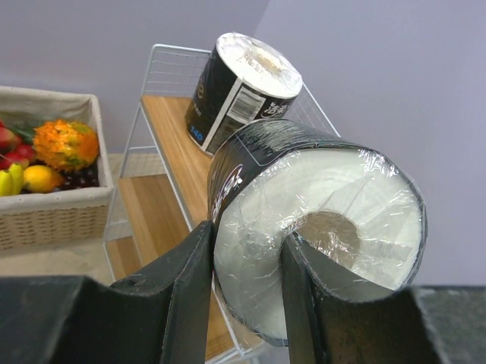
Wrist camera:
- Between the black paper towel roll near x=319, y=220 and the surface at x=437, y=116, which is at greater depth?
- the surface at x=437, y=116
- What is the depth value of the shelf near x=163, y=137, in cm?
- 32.7 cm
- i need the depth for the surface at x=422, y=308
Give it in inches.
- 1.3 in
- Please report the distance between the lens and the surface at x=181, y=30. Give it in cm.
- 59.3 cm
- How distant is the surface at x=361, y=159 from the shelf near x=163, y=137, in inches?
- 10.0 in
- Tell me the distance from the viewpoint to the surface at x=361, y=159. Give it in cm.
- 11.7 cm
